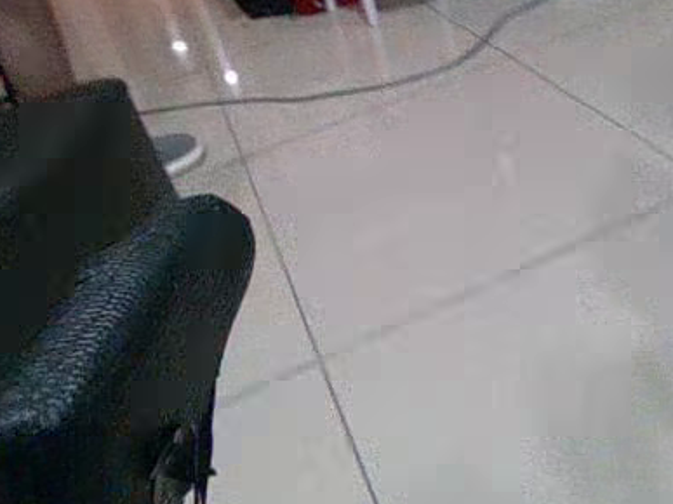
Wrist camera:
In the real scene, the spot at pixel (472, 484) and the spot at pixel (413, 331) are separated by 22 centimeters, point to point.
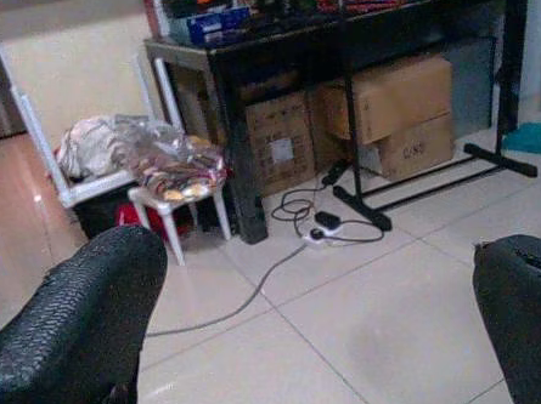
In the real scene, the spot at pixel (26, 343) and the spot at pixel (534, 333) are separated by 8 centimeters, point to point.
